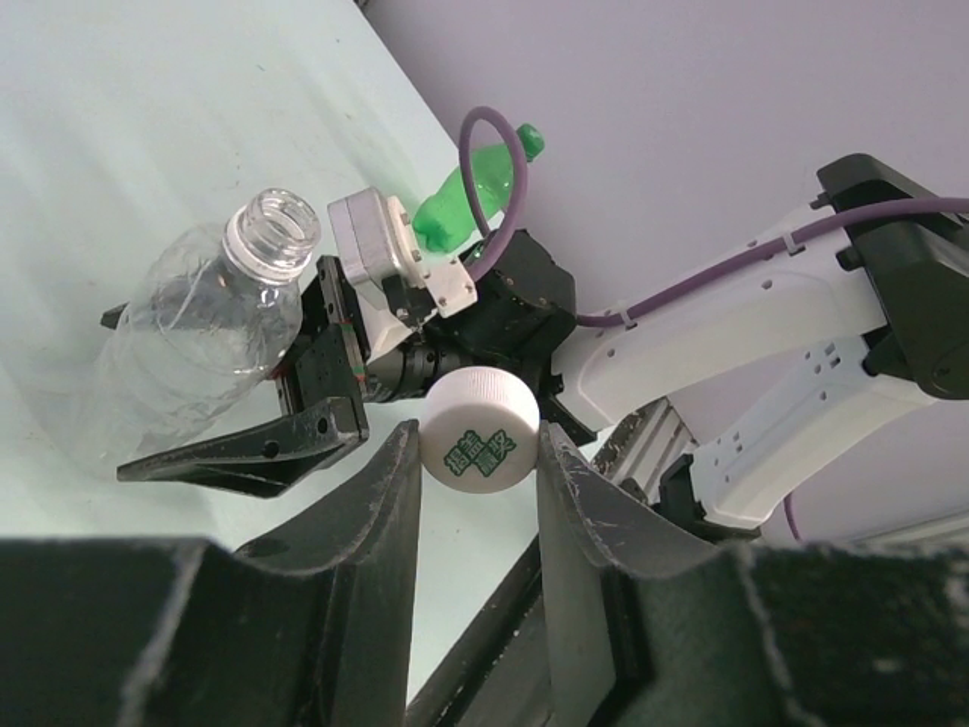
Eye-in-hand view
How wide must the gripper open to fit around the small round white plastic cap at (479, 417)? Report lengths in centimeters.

2.7cm.

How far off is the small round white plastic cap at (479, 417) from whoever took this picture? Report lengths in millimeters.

131mm.

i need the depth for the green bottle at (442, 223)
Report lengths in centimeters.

60.9cm.

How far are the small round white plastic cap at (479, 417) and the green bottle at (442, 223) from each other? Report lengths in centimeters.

50.6cm.

